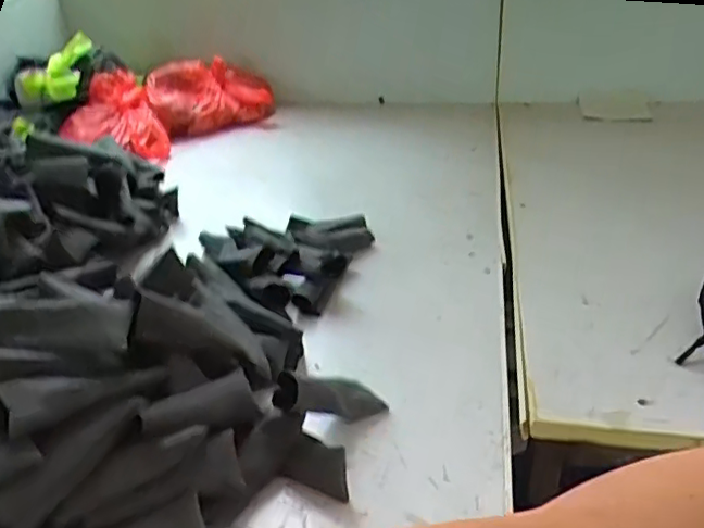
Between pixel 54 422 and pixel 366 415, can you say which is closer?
pixel 54 422

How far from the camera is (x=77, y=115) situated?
1.086 meters

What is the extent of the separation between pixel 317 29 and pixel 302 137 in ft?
0.577

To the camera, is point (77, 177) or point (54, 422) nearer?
point (54, 422)

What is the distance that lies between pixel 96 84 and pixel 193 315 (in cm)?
74.5

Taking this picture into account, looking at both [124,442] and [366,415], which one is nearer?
[124,442]

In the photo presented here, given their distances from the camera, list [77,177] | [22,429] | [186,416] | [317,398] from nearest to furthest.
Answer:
[22,429] < [186,416] < [317,398] < [77,177]

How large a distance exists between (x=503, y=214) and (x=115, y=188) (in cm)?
47.2

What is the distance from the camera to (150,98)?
1148mm

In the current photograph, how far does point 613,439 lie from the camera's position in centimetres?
52.3

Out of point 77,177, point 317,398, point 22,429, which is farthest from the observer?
point 77,177

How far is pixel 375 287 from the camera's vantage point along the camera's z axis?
715mm

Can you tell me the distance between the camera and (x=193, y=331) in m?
0.502

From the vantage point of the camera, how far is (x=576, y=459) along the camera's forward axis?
56.7cm

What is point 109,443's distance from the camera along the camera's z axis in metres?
0.422

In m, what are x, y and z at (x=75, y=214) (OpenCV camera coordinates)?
(-0.310, -0.055, 0.737)

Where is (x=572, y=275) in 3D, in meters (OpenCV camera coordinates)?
(0.349, 0.018, 1.044)

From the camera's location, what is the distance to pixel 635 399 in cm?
54.6

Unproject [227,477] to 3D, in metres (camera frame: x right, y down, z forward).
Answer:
(-0.086, 0.148, 0.456)

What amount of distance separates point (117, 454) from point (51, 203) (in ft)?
1.316

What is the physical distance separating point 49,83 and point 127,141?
0.176 meters

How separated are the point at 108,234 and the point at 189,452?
15.30 inches

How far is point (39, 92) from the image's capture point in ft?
3.597
